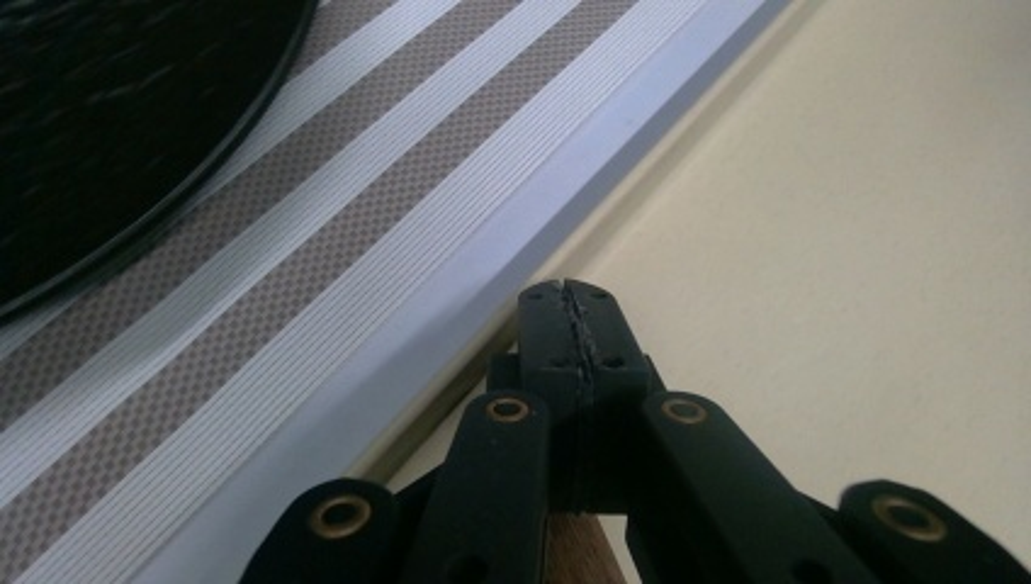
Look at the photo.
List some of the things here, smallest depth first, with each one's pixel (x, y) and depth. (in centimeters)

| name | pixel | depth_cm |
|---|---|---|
| black round plate | [115, 113] | 10.5 |
| striped placemat | [417, 161] | 12.9 |

